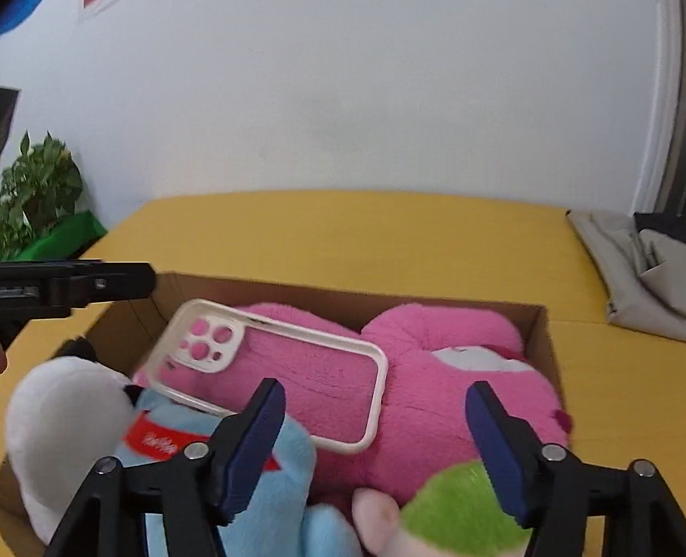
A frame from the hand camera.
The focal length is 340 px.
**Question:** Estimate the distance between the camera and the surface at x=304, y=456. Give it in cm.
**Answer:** 13.7 cm

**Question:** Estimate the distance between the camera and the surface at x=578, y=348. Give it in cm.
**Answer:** 32.2 cm

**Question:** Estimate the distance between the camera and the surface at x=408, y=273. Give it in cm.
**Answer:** 47.0 cm

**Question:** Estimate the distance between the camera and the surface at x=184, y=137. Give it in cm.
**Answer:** 73.7 cm

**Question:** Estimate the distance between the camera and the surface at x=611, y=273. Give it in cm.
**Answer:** 38.2 cm

